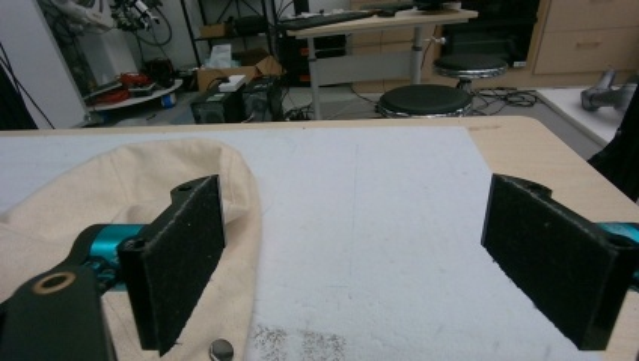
- camera depth of the surface at x=324, y=29: 1.35 metres
- relative depth the surface at x=133, y=84 wrt the surface at x=276, y=227: 2.42 metres
- measured depth of the surface at x=336, y=80: 1.90 metres
